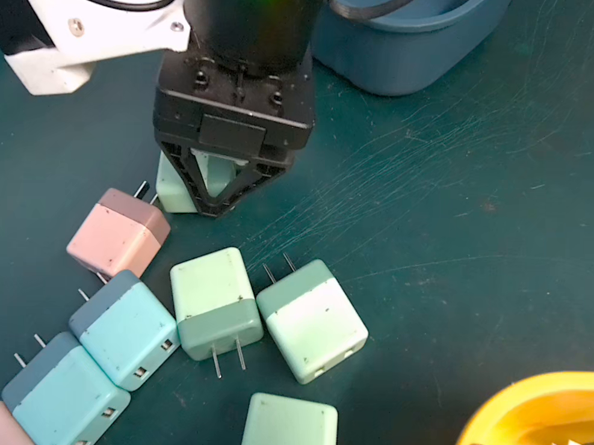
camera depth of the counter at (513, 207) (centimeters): 23.4
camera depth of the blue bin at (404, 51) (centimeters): 24.3
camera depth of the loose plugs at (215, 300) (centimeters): 19.9
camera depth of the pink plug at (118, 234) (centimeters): 22.1
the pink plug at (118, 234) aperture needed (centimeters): 4.3
